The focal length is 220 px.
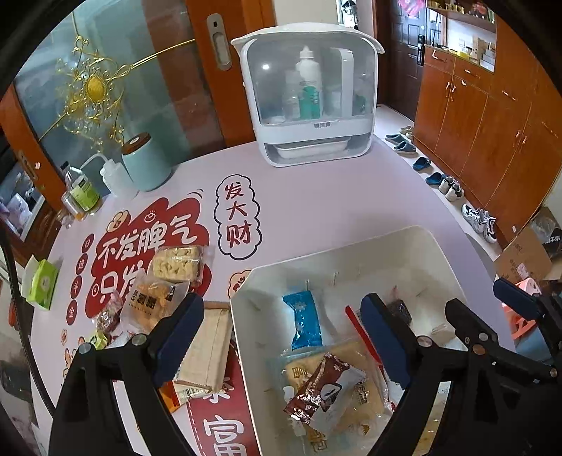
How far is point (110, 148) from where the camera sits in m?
0.453

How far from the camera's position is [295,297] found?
268mm

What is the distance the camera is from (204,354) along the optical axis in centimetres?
22.6

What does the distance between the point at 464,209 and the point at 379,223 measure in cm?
144.8

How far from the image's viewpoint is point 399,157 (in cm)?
43.6

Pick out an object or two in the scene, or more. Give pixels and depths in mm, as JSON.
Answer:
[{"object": "yellow cracker packet", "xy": [179, 263], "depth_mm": 309}, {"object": "beige packet", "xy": [207, 347], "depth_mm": 232}, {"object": "orange-brown packet", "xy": [155, 298], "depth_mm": 257}, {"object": "blue snack packet", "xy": [305, 324], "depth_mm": 235}, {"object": "brown-and-white wrapper", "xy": [327, 393], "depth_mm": 169}, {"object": "white bin", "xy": [334, 253], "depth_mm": 225}]

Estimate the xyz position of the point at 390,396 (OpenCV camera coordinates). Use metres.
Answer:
(0.130, 0.186, 0.177)

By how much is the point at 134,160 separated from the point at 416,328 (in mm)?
633

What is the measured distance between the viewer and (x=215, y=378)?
20.3 centimetres

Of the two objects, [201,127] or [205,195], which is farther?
[201,127]

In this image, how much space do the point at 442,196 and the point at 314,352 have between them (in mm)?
1655

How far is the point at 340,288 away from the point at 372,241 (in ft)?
0.283

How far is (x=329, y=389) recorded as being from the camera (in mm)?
171

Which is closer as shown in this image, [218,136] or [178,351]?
[178,351]

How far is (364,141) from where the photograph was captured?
0.413m

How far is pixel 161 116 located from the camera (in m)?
0.462

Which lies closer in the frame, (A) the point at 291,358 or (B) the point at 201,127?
(A) the point at 291,358

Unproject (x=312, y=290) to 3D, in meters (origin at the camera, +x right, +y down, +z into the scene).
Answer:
(0.044, 0.070, 0.278)
